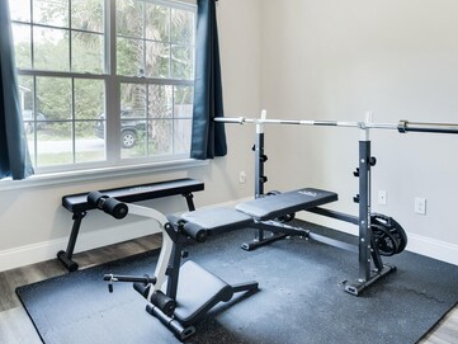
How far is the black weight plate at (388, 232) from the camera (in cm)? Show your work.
Opposite edges: (387, 215), (387, 256)
Physical size ~ 26.3 cm
Size in pixels = 256 - 215 = 41 px
Focal length ~ 390 px
Distance from the camera = focal length * physical size / size in pixels = 390 * 26.3 / 41 = 250.2 cm
